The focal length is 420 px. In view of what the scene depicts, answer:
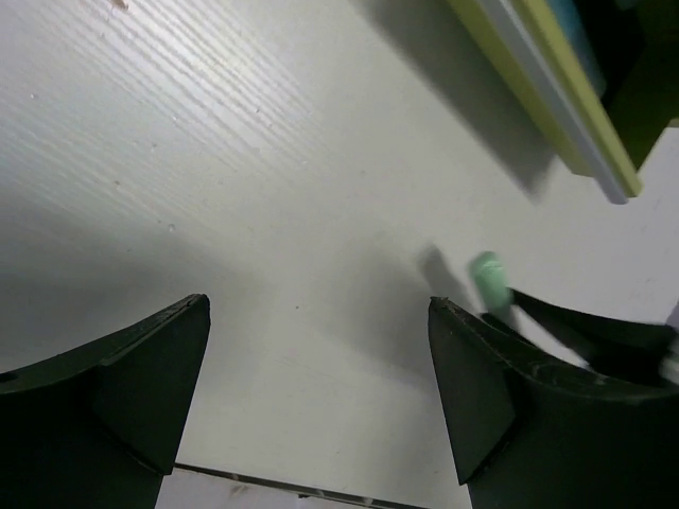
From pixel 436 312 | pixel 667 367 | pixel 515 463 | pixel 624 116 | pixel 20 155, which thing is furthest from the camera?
pixel 624 116

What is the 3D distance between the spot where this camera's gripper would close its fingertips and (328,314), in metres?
0.150

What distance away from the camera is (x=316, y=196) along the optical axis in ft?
0.860

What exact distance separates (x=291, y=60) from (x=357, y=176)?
81 millimetres

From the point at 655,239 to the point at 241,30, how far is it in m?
0.608

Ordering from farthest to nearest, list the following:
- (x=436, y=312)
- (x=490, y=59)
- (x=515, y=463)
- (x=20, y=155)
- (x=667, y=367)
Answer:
(x=490, y=59), (x=667, y=367), (x=20, y=155), (x=436, y=312), (x=515, y=463)

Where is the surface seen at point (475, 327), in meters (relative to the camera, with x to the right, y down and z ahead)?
(0.038, 0.018, 0.111)

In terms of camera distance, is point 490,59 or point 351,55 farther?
point 490,59

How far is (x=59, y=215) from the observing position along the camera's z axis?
19.3cm

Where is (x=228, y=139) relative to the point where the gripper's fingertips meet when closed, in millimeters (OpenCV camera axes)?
(-50, -80, 73)

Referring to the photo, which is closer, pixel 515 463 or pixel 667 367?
pixel 515 463

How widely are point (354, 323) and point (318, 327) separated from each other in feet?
0.105

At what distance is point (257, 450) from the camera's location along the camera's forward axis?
0.302 meters

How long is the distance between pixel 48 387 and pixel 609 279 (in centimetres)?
60.5

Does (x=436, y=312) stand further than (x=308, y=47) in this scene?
No

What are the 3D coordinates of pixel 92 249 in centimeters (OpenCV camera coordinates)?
(-11.8, -0.4, 20.4)

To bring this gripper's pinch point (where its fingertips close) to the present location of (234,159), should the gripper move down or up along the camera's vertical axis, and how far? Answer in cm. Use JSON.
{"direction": "up", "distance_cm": 7.1}

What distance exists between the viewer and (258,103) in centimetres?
22.5

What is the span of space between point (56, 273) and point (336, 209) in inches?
6.29

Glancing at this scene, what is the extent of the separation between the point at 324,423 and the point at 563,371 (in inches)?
10.97

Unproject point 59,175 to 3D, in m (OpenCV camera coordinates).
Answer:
(-0.124, -0.038, 0.188)

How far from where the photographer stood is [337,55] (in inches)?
9.46

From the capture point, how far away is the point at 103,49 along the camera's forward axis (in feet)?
0.596

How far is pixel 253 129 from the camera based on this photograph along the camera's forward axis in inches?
8.97

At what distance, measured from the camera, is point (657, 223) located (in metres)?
0.547

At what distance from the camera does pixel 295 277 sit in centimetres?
27.3

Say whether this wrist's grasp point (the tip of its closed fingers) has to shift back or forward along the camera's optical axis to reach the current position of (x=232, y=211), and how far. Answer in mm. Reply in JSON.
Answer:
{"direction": "forward", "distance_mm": 87}
